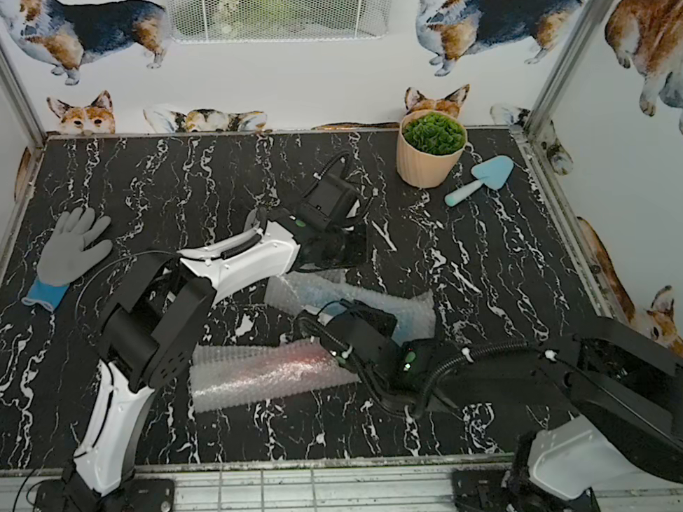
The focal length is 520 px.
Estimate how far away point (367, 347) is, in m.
0.672
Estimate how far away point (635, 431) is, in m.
0.431
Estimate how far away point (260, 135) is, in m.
1.244
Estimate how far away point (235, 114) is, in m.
1.256
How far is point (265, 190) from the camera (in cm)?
113.6
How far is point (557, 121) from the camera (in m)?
1.217
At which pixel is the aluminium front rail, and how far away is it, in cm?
(670, 502), 76.1 cm
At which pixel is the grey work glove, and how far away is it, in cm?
(75, 246), 103.0 cm
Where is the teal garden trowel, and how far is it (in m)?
(494, 172), 1.159 m
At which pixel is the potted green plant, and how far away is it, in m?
(431, 144), 1.064 m
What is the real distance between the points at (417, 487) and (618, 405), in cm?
43.6
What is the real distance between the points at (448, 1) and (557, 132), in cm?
43.6
